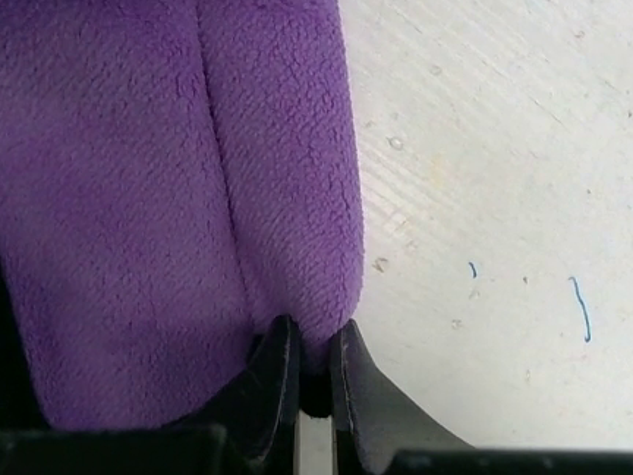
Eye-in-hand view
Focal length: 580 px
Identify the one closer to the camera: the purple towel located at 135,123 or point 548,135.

The purple towel located at 135,123

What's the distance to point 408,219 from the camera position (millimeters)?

174mm

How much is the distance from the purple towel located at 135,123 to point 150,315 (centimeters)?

4.5cm

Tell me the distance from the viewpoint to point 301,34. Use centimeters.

13.3cm

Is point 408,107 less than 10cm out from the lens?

Nope

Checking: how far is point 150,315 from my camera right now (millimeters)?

139mm

